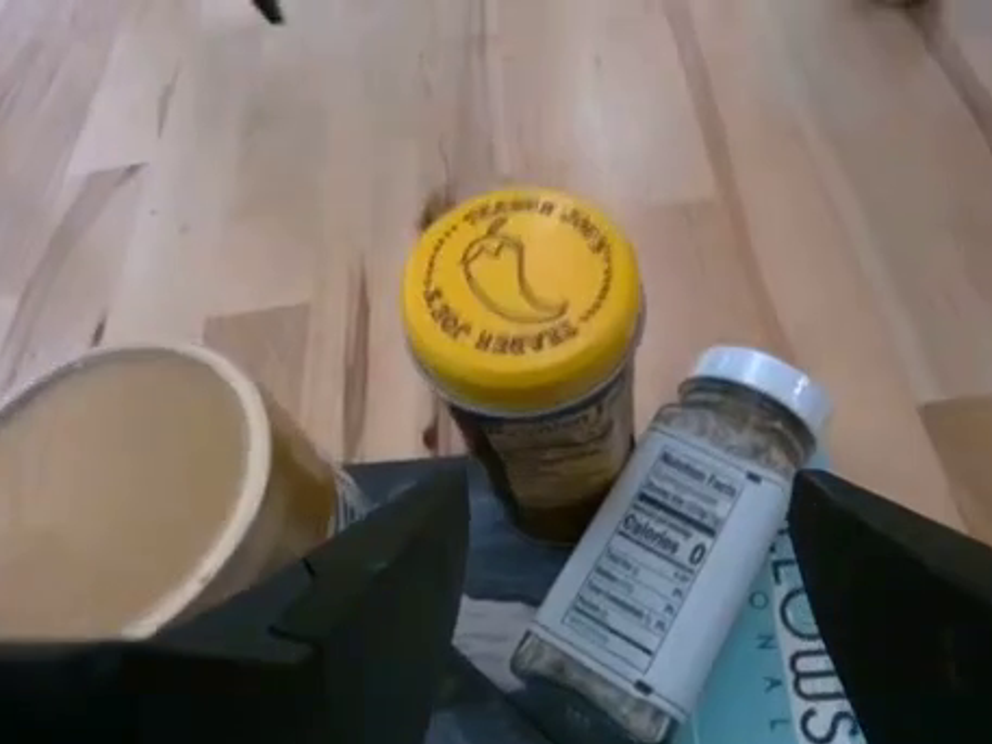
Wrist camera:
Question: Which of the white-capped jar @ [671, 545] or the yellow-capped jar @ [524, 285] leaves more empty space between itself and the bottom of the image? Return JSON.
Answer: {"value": "the yellow-capped jar"}

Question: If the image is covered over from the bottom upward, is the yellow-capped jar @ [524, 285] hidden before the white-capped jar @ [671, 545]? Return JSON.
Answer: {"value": "no"}

